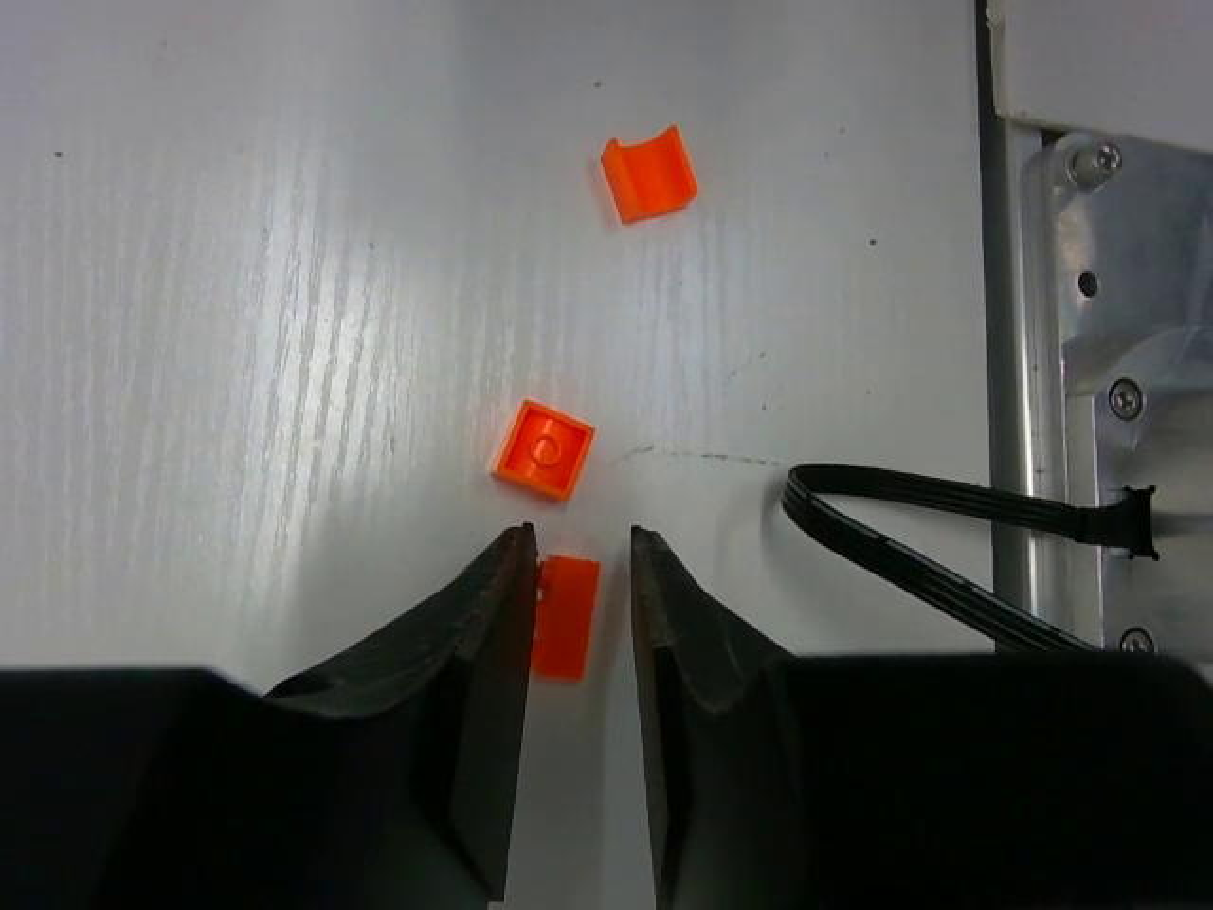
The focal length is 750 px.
From the image, the width of the small orange lego at pixel (544, 450) is estimated at 1.6 centimetres.
Between the tiny orange plastic brick at pixel (565, 579) and the small orange lego at pixel (544, 450), the distance is 2.6 centimetres.
